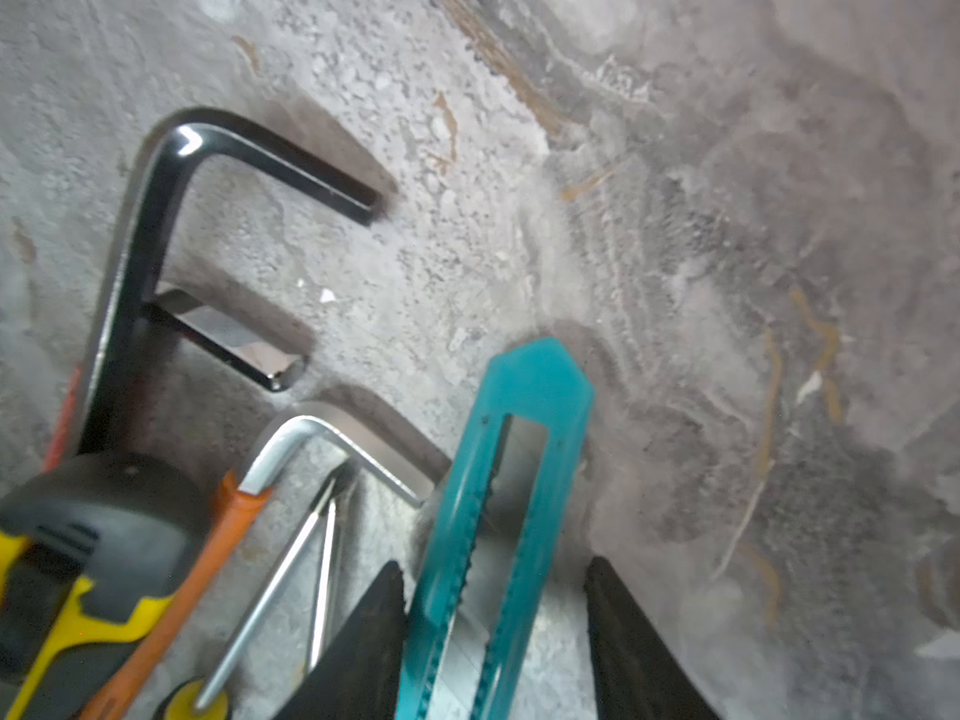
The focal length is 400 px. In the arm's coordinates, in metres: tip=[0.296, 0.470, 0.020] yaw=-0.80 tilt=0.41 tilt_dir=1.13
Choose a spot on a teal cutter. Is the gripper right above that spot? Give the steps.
Teal cutter: at (535, 386)
Spot straight below the gripper: (493, 565)
Gap right in the image ≈ 0.011 m
Gap up in the image ≈ 0.044 m
Image right, in the arm's axes = (cos(yaw), sin(yaw)) = (cos(-0.80), sin(-0.80)) = (0.697, -0.717)
Image up, in the arm's axes = (-sin(yaw), cos(yaw)) = (0.717, 0.697)
Move = gap right × image right + gap up × image up = 0.011 × (0.697, -0.717) + 0.044 × (0.717, 0.697) = (0.039, 0.023) m
New position = tip + move = (0.296, 0.470) + (0.039, 0.023) = (0.335, 0.493) m
Length of the move = √(0.039² + 0.023²) = 0.045 m
Lined up (within 0.02 m)? 0.045 ≥ 0.02, so no
